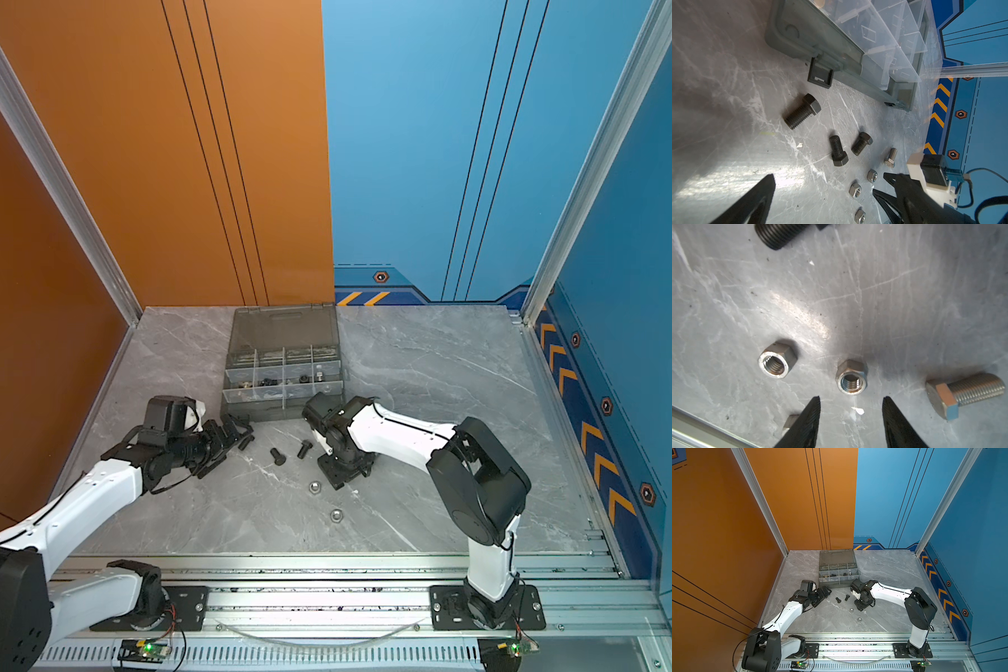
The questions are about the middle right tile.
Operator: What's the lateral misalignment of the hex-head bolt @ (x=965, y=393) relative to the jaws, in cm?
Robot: For the hex-head bolt @ (x=965, y=393): 9 cm right.
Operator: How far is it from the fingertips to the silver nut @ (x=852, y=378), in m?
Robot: Estimated at 0.02 m.
